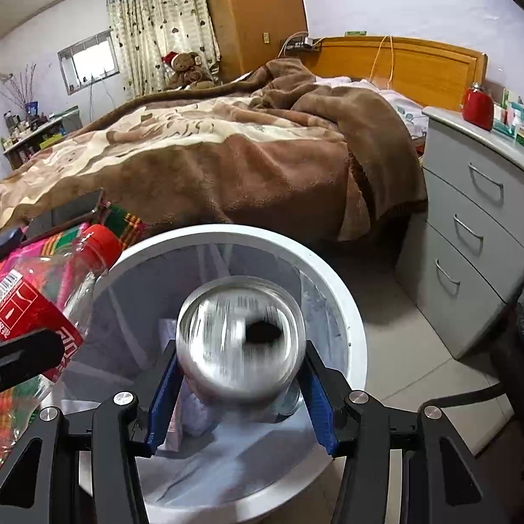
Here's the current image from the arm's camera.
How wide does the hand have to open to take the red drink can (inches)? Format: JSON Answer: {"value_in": 1.8}
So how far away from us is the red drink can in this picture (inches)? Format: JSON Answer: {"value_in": 3.5}
